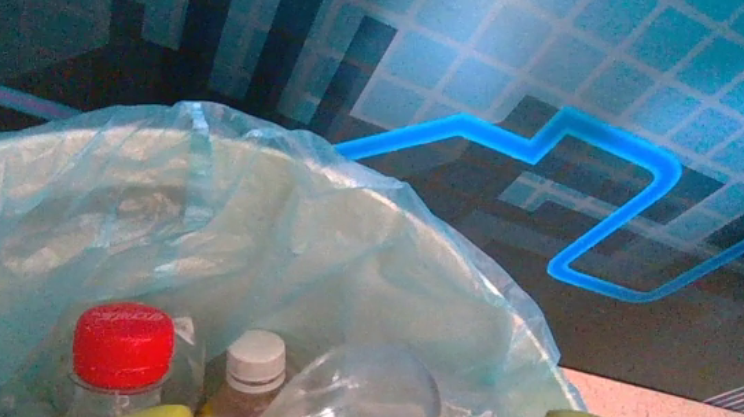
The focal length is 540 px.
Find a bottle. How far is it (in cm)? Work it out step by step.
Location: (125, 340)
Opposite edges: (73, 363), (164, 378)
Apparent span = sqrt((164 - 73)**2 + (378 - 363)**2) = 92 px
Physical span ~ 2.8 cm
Depth = focal length * physical span / apparent span = 540 * 2.8 / 92 = 16.4 cm
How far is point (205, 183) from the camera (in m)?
0.200
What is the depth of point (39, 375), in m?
0.212
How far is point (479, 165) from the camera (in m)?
0.366
